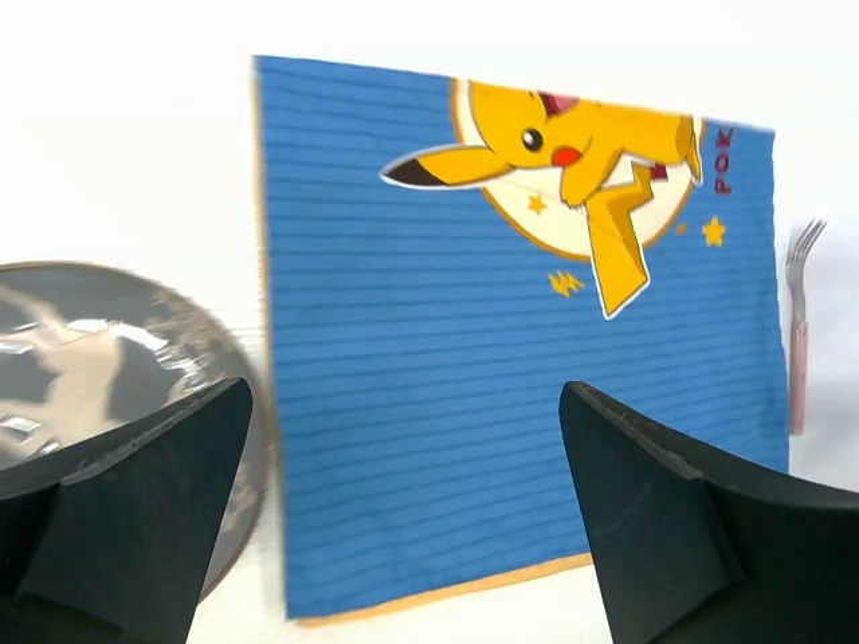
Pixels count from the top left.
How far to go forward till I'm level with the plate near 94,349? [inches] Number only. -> 3.7
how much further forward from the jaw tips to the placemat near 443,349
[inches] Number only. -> 5.7
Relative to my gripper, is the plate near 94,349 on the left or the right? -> left
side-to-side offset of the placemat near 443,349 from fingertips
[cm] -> 1.9 right
